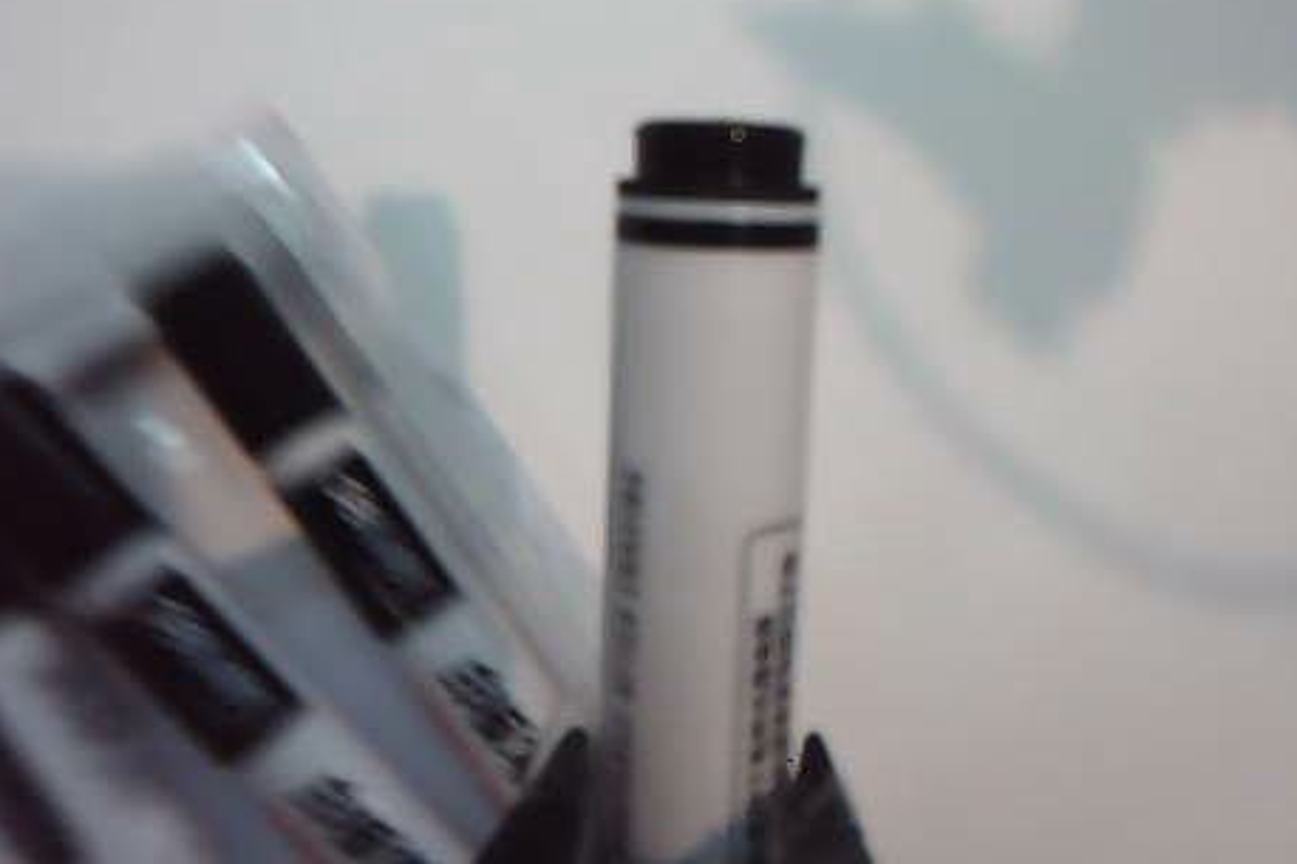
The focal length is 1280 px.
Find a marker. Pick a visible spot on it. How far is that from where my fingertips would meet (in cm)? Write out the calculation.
Where the fingertips would meet: at (685, 793), depth ≈ 9.5 cm
Marker: at (715, 205), depth ≈ 8.6 cm
Forward = object depth − fingertip depth = 8.6 − 9.5 = -0.9 cm
Right of the fingertips ≈ 0.3 cm
Down from the fingertips ≈ -4.3 cm
Total distance = √(forward² + right² + down²) = √((-0.9)² + 0.3² + (-4.3)²) = 4.4 cm
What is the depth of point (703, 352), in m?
0.087
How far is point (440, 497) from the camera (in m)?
0.196
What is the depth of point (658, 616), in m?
0.089
